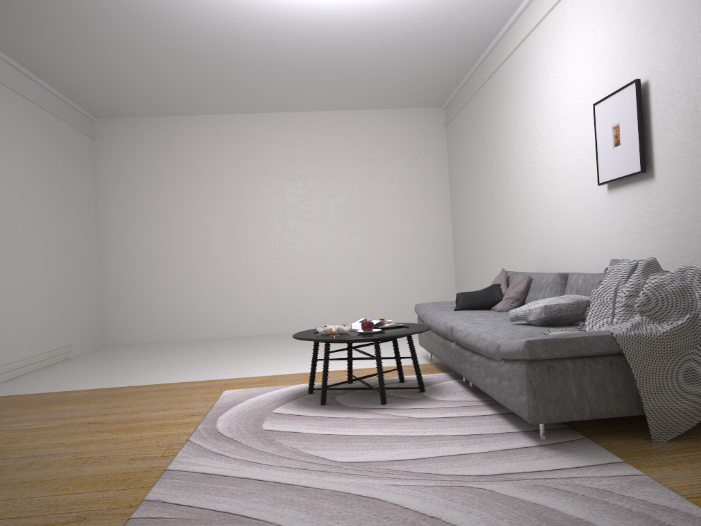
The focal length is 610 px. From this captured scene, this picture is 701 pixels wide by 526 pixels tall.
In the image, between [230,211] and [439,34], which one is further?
[230,211]

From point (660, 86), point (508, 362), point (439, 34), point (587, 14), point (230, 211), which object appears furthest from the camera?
point (230, 211)

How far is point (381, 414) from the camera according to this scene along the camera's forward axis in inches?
139

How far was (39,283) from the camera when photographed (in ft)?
21.7

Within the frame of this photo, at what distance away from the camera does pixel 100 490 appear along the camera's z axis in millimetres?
2541

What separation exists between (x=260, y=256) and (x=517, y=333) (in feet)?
19.7

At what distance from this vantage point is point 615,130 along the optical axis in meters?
3.98

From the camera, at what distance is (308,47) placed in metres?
6.35

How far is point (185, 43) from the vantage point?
6.04 meters

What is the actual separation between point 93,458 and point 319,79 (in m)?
5.50

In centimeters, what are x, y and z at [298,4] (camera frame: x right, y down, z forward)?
(-67, -227, 531)

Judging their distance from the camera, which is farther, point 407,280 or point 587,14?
point 407,280

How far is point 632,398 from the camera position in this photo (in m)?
2.82

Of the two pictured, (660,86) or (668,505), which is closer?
(668,505)

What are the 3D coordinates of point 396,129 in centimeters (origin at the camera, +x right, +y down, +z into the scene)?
(33, -200, 902)

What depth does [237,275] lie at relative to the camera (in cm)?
877

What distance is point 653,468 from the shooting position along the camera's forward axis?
242cm

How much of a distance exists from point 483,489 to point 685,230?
204cm

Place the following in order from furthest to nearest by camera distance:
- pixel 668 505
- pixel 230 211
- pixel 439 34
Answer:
1. pixel 230 211
2. pixel 439 34
3. pixel 668 505

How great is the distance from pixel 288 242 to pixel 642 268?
6331 millimetres

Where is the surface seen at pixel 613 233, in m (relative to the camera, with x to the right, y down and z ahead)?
(1.66, -0.21, 4.23)

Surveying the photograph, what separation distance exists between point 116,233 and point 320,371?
4807 mm

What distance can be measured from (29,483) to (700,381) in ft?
9.94
